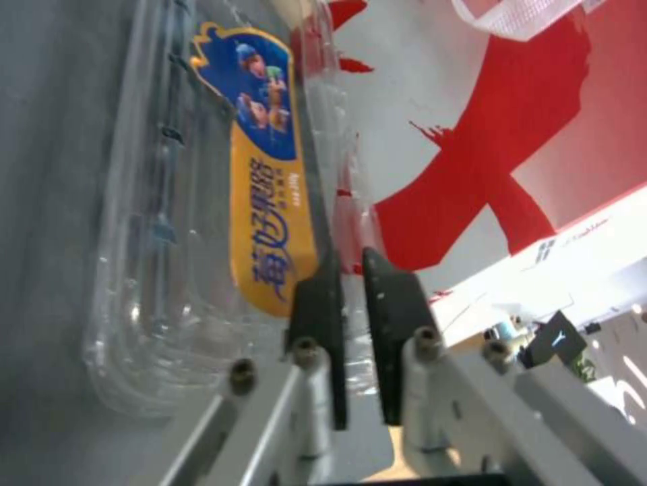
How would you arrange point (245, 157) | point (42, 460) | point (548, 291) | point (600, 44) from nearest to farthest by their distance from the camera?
point (42, 460) < point (245, 157) < point (600, 44) < point (548, 291)

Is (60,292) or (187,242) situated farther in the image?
(187,242)

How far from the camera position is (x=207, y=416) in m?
0.077

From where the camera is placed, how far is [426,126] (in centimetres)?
25.8

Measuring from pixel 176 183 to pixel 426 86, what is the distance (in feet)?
0.662

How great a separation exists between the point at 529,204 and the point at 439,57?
0.362ft

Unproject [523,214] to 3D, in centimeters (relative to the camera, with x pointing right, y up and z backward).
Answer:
(13.5, 1.6, -21.7)

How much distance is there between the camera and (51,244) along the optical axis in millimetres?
104

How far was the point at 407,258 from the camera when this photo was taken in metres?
0.253

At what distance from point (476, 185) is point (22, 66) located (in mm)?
247

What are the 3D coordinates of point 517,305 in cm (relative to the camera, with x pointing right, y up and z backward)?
(19.5, -4.3, -32.4)

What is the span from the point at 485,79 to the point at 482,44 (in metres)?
0.021

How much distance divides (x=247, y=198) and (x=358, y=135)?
18.1cm

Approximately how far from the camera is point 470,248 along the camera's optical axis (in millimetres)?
231

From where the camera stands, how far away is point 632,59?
196 millimetres

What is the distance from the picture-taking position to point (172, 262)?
0.455ft

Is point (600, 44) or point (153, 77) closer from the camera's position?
point (153, 77)

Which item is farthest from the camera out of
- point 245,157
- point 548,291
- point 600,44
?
point 548,291

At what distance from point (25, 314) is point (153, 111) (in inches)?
3.48

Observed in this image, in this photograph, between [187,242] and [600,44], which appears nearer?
[187,242]

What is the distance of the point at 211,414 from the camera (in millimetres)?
78

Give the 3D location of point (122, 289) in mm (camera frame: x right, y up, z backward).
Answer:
(-73, -11, -119)

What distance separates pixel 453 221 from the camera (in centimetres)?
23.9
